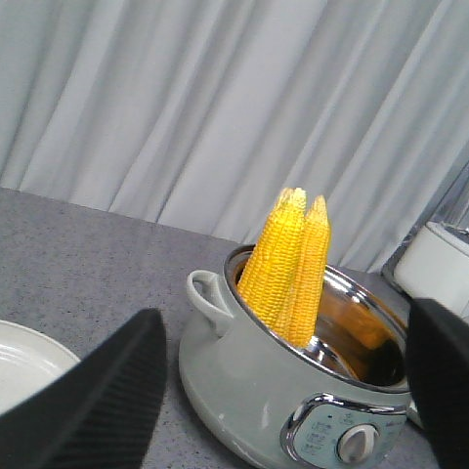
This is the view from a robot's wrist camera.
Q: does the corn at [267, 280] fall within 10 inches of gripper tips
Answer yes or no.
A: no
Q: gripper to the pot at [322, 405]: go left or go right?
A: For the pot at [322, 405], it's right.
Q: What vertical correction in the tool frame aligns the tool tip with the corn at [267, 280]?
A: It's 16.1 centimeters down in the gripper's frame.
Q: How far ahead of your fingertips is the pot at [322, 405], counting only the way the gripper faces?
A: It's 21.6 centimeters.
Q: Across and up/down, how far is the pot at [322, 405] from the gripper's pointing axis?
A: The gripper should go 3.6 centimeters right and 22.4 centimeters down.
